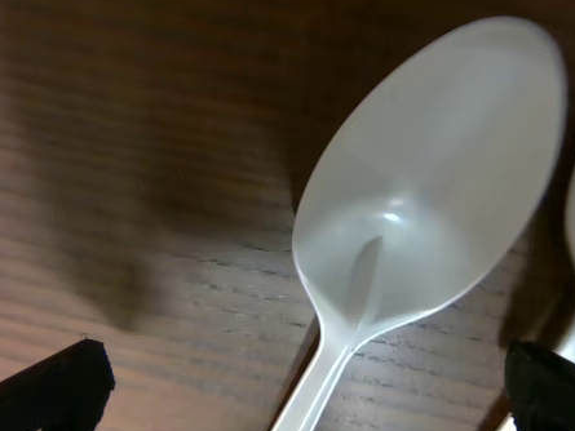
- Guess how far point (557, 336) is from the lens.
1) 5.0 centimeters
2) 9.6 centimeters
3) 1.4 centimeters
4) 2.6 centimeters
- 2)
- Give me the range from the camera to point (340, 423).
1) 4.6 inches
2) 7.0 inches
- 1)
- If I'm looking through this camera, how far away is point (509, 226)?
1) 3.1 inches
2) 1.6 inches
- 1)
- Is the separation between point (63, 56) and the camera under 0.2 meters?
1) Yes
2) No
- 1)
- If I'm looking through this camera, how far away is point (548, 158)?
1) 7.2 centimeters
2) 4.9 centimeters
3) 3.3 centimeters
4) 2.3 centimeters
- 1)
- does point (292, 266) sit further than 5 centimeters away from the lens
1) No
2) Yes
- 2)
